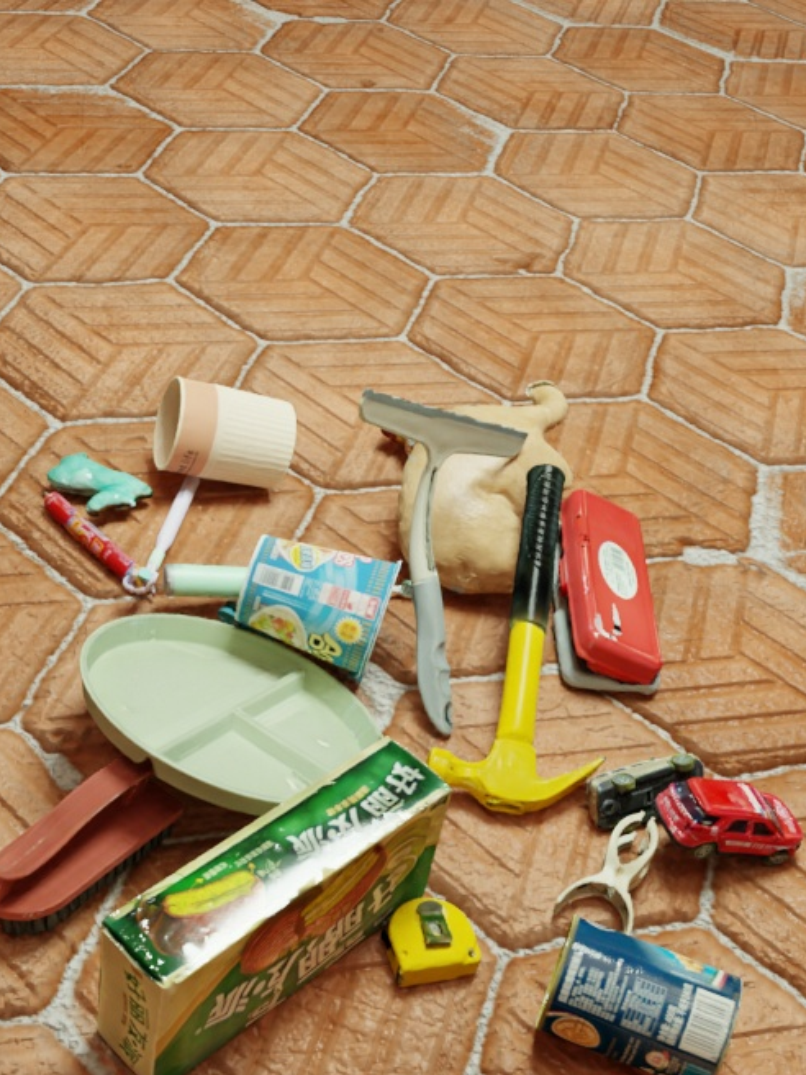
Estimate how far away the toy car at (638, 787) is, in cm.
108.9
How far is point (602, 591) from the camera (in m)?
1.219
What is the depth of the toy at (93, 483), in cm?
129.1
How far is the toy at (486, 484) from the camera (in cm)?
127.7
